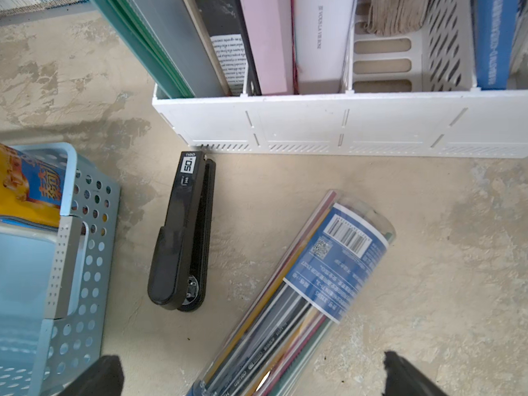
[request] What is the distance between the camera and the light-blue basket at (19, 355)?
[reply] 310 mm.
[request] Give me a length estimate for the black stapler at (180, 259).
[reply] 144 mm.
